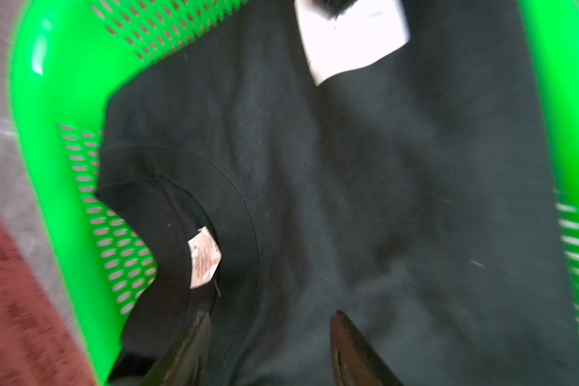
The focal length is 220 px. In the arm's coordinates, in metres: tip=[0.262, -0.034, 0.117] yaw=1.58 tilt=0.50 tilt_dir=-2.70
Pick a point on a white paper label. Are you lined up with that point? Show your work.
White paper label: at (347, 42)
Going straight down, the gripper lands at: (288, 273)
Offset right in the image ≈ 0.036 m
Offset up in the image ≈ 0.127 m
Image right, in the arm's axes = (cos(yaw), sin(yaw)) = (cos(1.58), sin(1.58)) = (-0.009, 1.000)
Image up, in the arm's axes = (-sin(yaw), cos(yaw)) = (-1.000, -0.009)
Move = offset right × image right + offset up × image up = 0.036 × (-0.009, 1.000) + 0.127 × (-1.000, -0.009) = (-0.127, 0.035) m
New position = tip + move = (0.262, -0.034) + (-0.127, 0.035) = (0.135, 0.001) m
Distance to move = √((-0.127)² + 0.035²) = 0.132 m
Lined up (within 0.02 m)? 0.132 ≥ 0.02, so no
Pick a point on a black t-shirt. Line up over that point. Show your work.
Black t-shirt: at (369, 187)
Going straight down, the gripper lands at: (288, 273)
Offset right in the image ≈ 0.048 m
Offset up in the image ≈ 0.054 m
Image right, in the arm's axes = (cos(yaw), sin(yaw)) = (cos(1.58), sin(1.58)) = (-0.009, 1.000)
Image up, in the arm's axes = (-sin(yaw), cos(yaw)) = (-1.000, -0.009)
Move = offset right × image right + offset up × image up = 0.048 × (-0.009, 1.000) + 0.054 × (-1.000, -0.009) = (-0.054, 0.048) m
New position = tip + move = (0.262, -0.034) + (-0.054, 0.048) = (0.208, 0.014) m
Distance to move = √((-0.054)² + 0.048²) = 0.072 m
Lined up before moving (within 0.02 m)? 0.072 ≥ 0.02, so no
